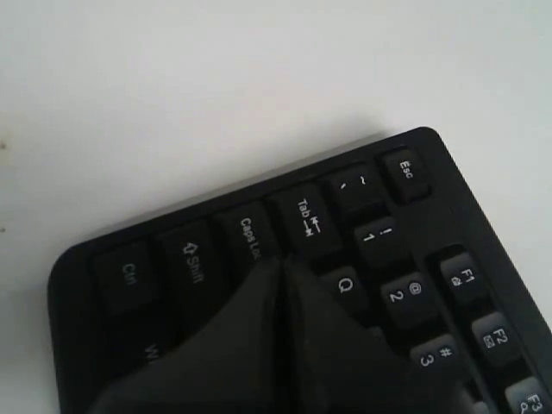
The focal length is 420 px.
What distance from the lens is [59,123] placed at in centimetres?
16.1

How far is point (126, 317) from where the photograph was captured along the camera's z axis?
12.3cm

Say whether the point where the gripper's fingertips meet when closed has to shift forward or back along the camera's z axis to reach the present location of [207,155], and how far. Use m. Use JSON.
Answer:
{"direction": "forward", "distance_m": 0.041}

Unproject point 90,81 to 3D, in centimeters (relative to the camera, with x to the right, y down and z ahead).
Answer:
(-7.3, -4.3, 16.8)

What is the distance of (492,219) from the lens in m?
0.16

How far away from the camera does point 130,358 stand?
0.12 m

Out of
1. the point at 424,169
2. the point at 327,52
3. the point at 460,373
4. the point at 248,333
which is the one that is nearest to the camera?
the point at 248,333

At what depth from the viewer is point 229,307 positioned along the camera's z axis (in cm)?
8.6

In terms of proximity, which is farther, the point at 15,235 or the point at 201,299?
the point at 15,235

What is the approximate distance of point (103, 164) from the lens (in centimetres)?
15.7

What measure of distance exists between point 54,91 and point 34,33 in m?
0.03

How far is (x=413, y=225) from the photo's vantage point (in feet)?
0.45

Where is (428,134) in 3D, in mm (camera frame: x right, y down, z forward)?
(54, -20, 152)

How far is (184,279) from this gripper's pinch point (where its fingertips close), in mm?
30

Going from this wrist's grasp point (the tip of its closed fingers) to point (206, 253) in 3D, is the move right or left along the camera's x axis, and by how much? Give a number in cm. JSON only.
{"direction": "left", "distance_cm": 2.3}

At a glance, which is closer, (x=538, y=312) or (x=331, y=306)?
(x=331, y=306)

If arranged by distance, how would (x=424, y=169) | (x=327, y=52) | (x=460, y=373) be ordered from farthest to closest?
(x=327, y=52) > (x=424, y=169) > (x=460, y=373)

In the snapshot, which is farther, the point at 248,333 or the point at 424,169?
the point at 424,169

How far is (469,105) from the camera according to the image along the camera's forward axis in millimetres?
177

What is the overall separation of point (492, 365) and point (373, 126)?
0.09 m

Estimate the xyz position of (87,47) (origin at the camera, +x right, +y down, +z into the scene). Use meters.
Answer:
(-0.076, -0.058, 0.174)

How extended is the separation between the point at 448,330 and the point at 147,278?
9.0 cm

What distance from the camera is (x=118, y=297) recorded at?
125 millimetres

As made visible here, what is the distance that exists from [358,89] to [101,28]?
0.11m

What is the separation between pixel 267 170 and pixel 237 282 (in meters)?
0.05

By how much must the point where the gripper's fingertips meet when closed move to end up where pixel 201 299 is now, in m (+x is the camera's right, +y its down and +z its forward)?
(-0.023, -0.002, 0.004)

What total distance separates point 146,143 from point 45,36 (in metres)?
0.07
